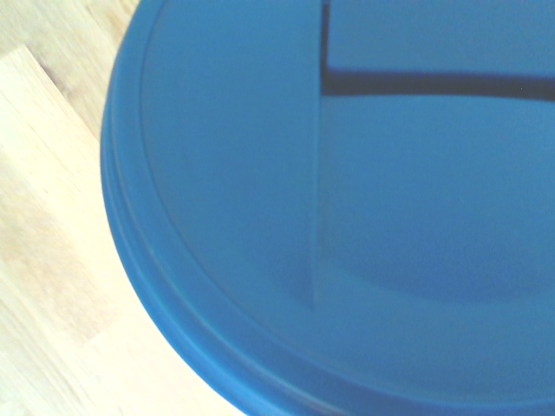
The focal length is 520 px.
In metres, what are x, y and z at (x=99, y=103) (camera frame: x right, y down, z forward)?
(-0.131, -0.073, 0.387)

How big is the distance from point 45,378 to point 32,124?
185 millimetres

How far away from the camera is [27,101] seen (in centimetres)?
37.6

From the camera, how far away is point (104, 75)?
15.23 inches

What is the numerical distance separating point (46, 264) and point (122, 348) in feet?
0.273

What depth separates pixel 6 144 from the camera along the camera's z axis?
37.5 cm

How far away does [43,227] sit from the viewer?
1.255 feet

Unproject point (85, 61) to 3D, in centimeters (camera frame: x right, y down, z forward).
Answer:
(-14.0, -10.4, 38.6)

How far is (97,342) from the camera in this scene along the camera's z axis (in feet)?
1.285

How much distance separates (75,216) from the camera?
0.386 metres

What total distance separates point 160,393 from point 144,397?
0.012 metres

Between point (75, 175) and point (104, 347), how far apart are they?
129mm

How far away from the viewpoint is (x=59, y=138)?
38.3cm

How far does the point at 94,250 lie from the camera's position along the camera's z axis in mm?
389

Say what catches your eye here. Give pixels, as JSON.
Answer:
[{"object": "blue lid", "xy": [347, 217]}]
